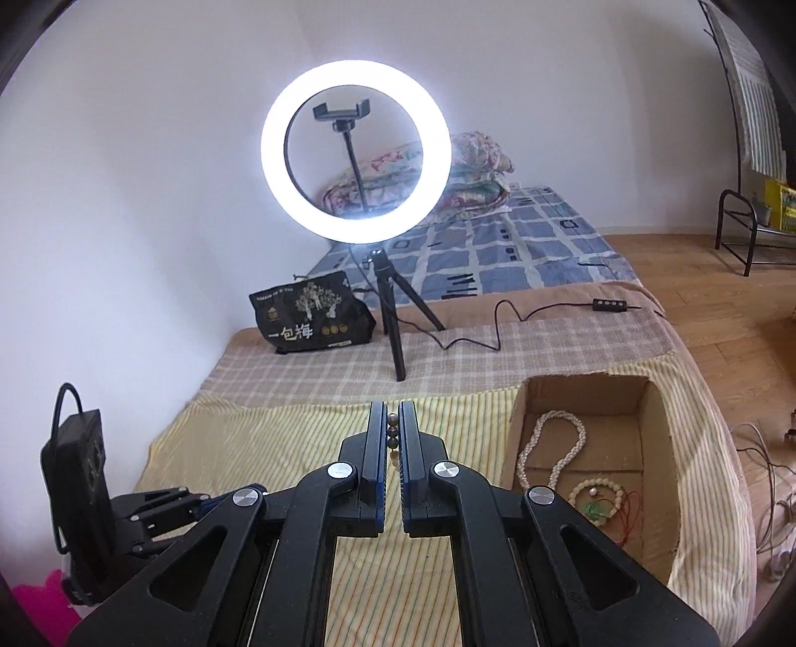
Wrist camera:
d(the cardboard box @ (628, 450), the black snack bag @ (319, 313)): 21 inches
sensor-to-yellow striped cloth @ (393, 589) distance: 9 inches
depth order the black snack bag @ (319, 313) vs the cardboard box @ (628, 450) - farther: the black snack bag
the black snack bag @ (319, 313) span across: 5 inches
